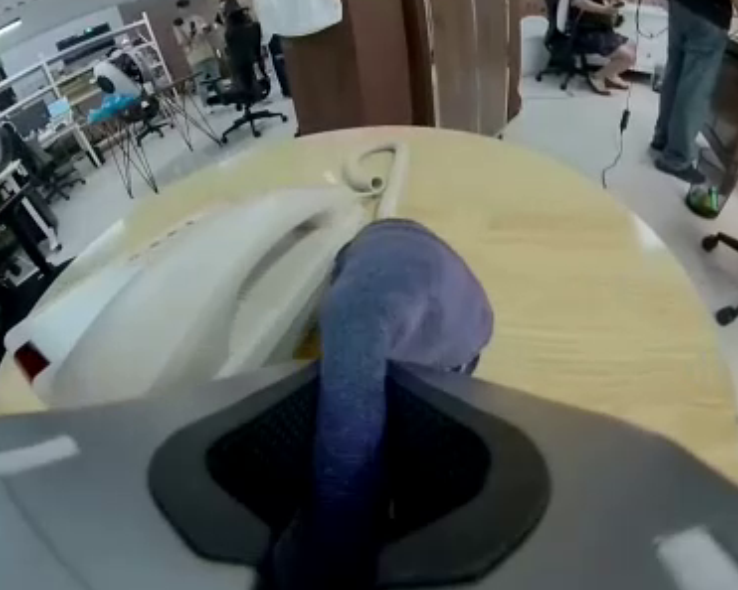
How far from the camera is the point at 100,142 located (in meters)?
2.95

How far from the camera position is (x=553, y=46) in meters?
1.90

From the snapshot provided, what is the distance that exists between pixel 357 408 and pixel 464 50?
47.99 inches

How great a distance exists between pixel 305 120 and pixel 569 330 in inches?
40.98

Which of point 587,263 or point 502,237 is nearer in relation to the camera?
point 587,263

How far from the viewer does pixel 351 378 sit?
9.2cm

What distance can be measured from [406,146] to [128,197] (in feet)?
9.49

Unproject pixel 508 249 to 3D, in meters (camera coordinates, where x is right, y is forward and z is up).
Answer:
(0.097, 0.198, 0.029)

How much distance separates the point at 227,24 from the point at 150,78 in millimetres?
785

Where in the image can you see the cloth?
[392, 289]

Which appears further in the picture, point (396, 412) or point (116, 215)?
point (116, 215)

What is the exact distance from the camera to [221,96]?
2148 mm

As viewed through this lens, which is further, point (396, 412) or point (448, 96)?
point (448, 96)

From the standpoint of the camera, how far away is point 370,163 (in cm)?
29.2

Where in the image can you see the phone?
(187, 285)

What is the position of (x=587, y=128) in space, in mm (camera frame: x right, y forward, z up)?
(1459, 1497, 998)

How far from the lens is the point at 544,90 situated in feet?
6.41

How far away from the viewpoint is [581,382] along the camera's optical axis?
0.458ft

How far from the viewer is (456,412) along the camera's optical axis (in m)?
0.08
